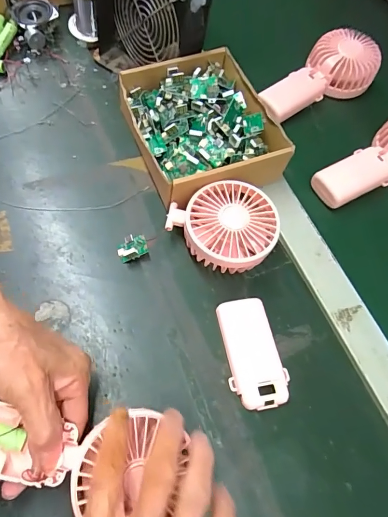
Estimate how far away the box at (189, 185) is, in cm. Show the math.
Endpoints: (143, 161), (280, 124)
True span: about 15.8 cm
Span in pixels = sqrt((280 - 143)^2 + (161 - 124)^2) = 142 px
Focal length: about 380 px
Depth = focal length * true span / span in pixels = 380 * 15.8 / 142 = 42.3 cm
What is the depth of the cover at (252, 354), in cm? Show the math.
Endpoints: (244, 298), (266, 409)
True span: about 10.2 cm
Span in pixels = sqrt((266 - 244)^2 + (409 - 298)^2) = 113 px
Depth = focal length * true span / span in pixels = 380 * 10.2 / 113 = 34.3 cm
